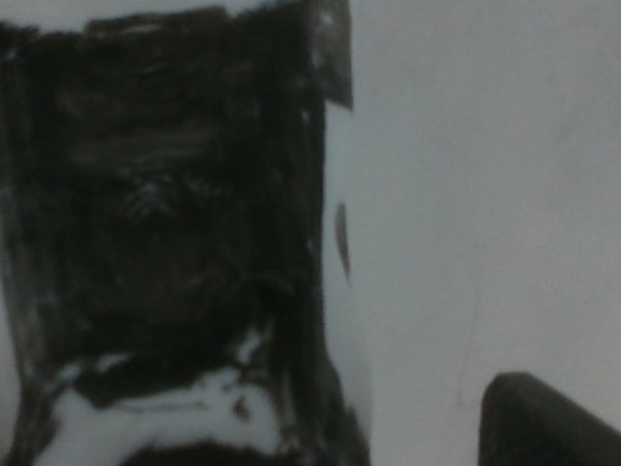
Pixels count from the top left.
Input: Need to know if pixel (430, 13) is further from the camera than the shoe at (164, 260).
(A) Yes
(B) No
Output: (A) Yes
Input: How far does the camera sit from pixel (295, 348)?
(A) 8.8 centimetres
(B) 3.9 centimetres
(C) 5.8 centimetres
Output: (A) 8.8 centimetres
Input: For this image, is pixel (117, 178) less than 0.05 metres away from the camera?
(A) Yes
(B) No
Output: (B) No
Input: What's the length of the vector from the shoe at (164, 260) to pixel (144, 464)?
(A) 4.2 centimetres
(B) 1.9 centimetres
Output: (B) 1.9 centimetres
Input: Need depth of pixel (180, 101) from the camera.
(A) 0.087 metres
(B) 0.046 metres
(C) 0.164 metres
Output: (A) 0.087 metres
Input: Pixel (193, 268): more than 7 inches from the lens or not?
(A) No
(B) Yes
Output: (A) No
